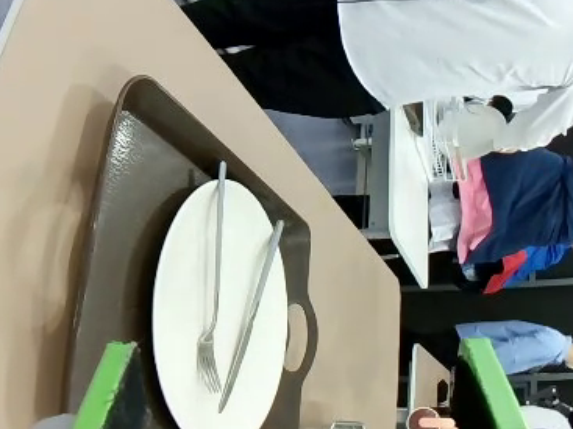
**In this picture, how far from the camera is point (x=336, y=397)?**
34.0 inches

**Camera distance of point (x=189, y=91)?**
20.4 inches

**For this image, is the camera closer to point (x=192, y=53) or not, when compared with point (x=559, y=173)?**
yes

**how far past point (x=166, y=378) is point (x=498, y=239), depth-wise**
73.2 inches

